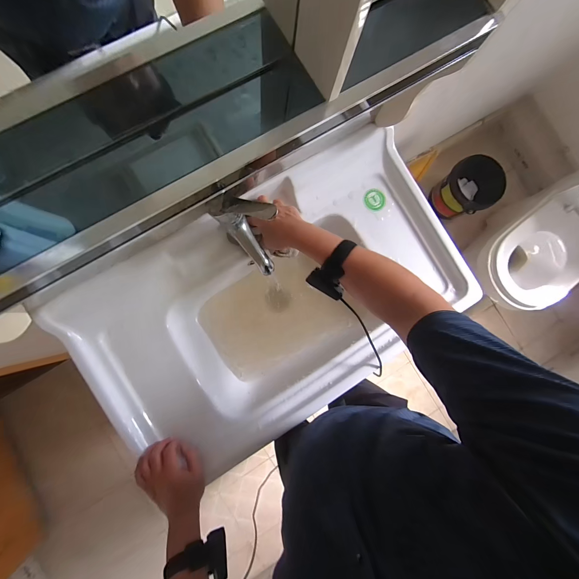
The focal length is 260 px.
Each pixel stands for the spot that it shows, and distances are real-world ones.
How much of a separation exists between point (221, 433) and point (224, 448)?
28 millimetres

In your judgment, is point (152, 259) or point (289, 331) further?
point (289, 331)

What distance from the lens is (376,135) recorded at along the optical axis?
0.576 meters

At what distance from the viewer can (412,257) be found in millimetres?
631

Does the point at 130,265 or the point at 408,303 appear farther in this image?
the point at 130,265

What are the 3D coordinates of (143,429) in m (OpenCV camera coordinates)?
(-0.297, 0.284, 0.538)

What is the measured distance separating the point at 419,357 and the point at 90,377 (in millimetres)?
594

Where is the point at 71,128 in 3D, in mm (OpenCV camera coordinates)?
(-598, -442, 725)

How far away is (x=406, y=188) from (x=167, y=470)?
0.758 m

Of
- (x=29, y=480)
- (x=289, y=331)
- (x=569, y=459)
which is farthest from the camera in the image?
(x=29, y=480)

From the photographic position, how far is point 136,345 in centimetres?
56.7

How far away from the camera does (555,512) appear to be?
0.555ft

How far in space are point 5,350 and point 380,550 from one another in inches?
63.63

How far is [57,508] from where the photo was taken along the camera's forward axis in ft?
4.073

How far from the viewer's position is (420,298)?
1.179 feet

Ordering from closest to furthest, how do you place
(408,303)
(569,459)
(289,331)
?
(569,459) → (408,303) → (289,331)

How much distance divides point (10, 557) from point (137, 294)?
1427mm

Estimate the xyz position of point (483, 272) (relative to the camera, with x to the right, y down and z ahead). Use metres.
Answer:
(0.839, -0.074, 1.143)

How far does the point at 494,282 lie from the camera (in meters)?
1.105

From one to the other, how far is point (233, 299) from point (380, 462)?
503mm

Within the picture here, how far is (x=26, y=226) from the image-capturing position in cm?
29.9

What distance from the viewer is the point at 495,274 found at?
1.090 meters

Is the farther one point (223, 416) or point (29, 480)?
point (29, 480)
